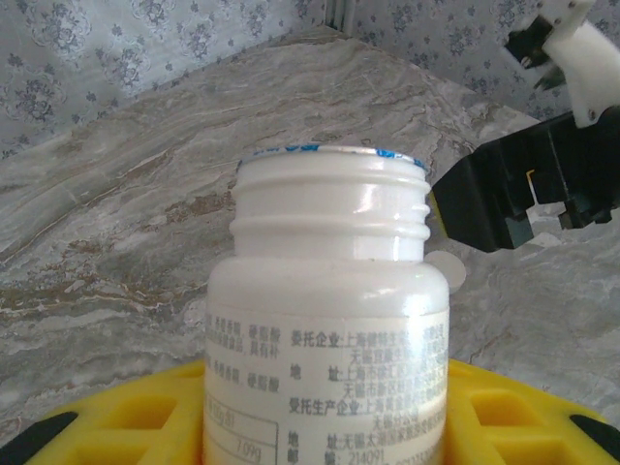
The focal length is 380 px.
[request] what depth is the uncapped white bottle at x=330, y=321 at
I need it in centimetres.
[reply] 5.3
[request] How far is point x=536, y=418 from where the picture was taken? I need it in centimetres.
[reply] 6.0
[request] What's the z-distance of point x=136, y=389 from the camera? I need it in centimetres.
[reply] 7.0
